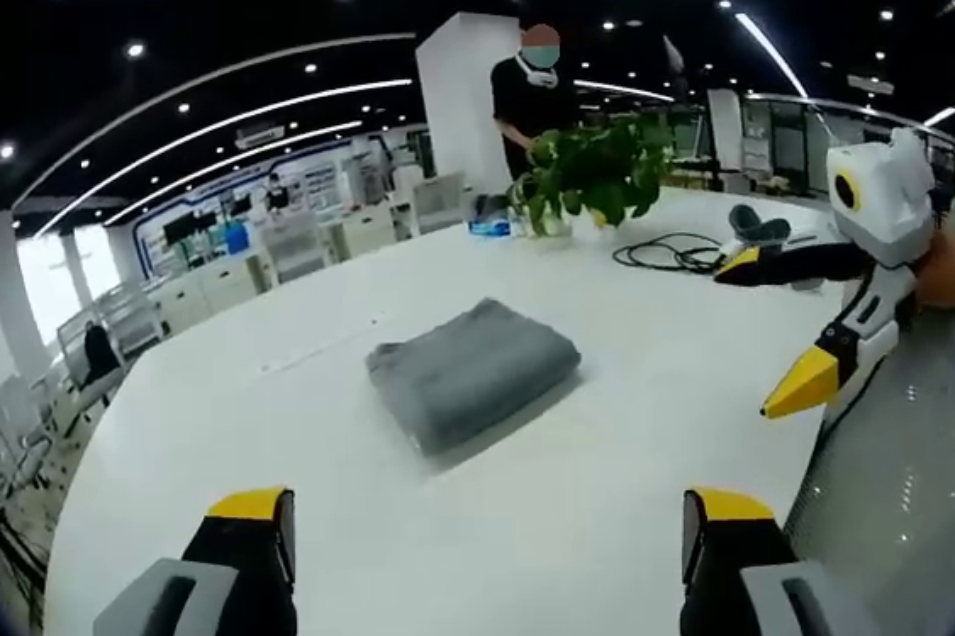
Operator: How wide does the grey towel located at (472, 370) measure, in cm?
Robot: 19.0
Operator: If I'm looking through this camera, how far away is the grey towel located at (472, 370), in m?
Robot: 0.348
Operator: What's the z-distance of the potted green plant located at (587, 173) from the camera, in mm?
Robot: 691
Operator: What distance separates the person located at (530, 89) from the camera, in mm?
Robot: 1467
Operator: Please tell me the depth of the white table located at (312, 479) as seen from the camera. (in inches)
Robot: 11.0
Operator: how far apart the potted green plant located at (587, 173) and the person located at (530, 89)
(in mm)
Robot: 1157
